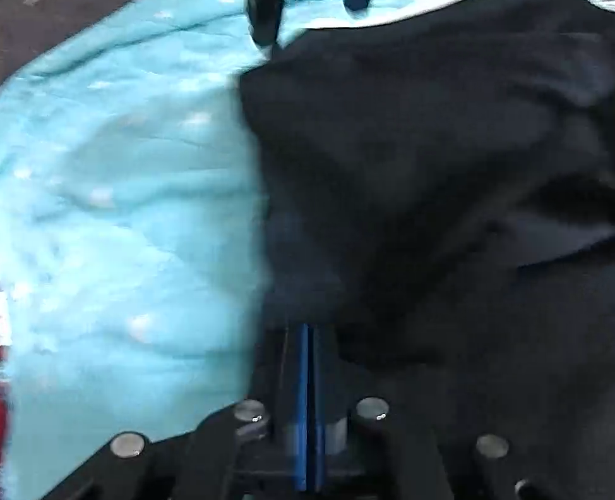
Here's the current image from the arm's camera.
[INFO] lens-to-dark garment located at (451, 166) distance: 16.4 centimetres
